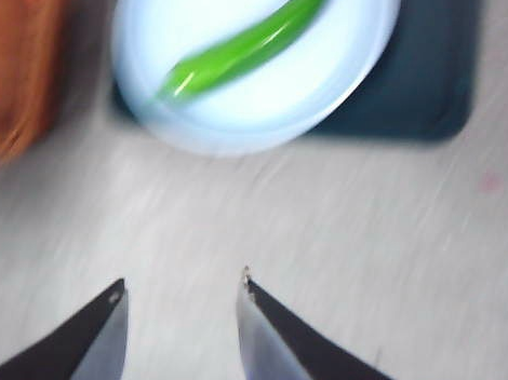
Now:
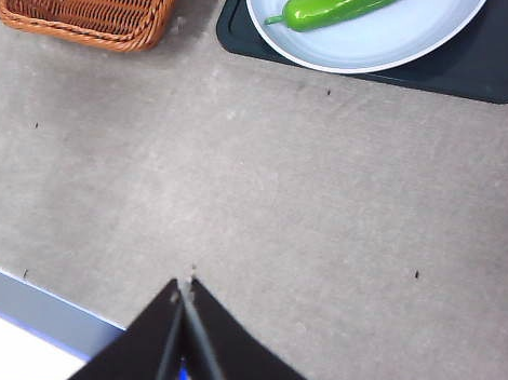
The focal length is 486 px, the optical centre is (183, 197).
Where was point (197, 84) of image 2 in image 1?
[100, 171]
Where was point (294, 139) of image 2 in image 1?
[216, 220]
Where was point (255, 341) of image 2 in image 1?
on the gripper
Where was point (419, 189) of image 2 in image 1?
[362, 260]
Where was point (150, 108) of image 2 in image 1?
[58, 206]
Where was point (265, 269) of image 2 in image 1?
[215, 378]
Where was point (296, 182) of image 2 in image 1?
[228, 271]
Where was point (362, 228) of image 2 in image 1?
[309, 315]
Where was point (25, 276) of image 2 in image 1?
out of view
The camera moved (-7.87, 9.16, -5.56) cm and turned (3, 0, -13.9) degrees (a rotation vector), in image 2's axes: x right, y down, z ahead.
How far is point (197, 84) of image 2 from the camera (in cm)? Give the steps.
Match in image 1: (100, 171)
Lens distortion: small
With the camera's turn undone = (100, 171) rotated by (-3, 0, 13.9) degrees = (106, 177)
Shift in y = 177 - 84 = 93 px
Pixels from centre = 177 - 197 = -20 px
Depth = (focal length · move down - pixels from centre · move ahead) / shift = (486 · 9.16 - (-20) · (-5.56)) / 93 = (4451.76 - 111.2) / 93 = 4340.56 / 93 = 46.7 cm
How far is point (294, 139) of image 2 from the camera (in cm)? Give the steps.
Match in image 1: (216, 220)
Lens distortion: small
With the camera's turn undone = (216, 220) rotated by (-3, 0, 13.9) degrees = (207, 253)
Shift in y = 253 - 139 = 114 px
Pixels from centre = 253 - 197 = 56 px
Depth = (focal length · move down - pixels from centre · move ahead) / shift = (486 · 9.16 - 56 · (-5.56)) / 114 = (4451.76 - (-311.36)) / 114 = 4763.12 / 114 = 41.8 cm
